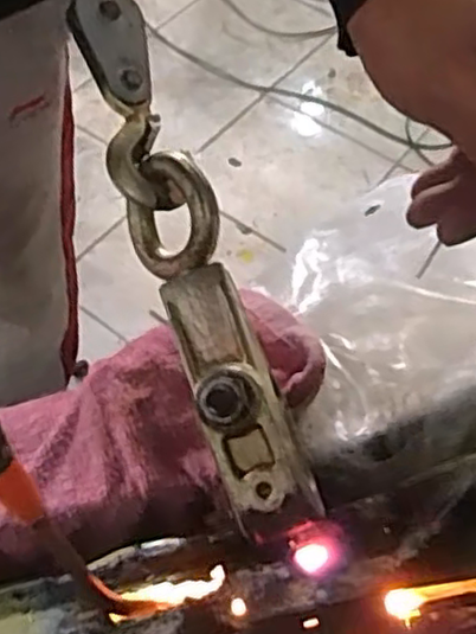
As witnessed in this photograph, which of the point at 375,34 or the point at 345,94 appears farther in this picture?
the point at 345,94

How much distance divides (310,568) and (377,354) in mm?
129

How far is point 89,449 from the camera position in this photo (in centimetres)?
46.8

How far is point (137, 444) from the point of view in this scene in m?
0.46

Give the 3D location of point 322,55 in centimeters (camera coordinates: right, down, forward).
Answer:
(18.0, -56.1, 171.6)

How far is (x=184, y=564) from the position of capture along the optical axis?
0.41 m

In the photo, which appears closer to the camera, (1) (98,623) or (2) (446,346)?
(1) (98,623)

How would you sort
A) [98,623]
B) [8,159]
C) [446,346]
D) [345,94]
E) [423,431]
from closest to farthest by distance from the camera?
[98,623] < [423,431] < [446,346] < [8,159] < [345,94]

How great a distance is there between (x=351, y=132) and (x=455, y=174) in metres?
1.28

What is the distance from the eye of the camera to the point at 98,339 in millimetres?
1341

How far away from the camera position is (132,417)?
467mm

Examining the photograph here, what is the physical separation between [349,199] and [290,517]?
1.21 meters

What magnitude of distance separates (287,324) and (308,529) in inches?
5.15

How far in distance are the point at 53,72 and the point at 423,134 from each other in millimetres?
1127

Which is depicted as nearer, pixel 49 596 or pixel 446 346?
pixel 49 596

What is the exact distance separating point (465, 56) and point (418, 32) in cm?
2.3

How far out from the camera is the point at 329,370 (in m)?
0.47

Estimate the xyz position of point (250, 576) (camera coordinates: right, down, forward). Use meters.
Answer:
(0.005, 0.124, 0.400)

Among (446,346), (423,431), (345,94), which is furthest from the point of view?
(345,94)

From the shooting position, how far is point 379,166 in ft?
5.10

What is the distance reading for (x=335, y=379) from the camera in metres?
0.47

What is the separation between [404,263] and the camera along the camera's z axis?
19.29 inches

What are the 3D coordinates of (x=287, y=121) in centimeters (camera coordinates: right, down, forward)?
(9.9, -39.8, 163.2)
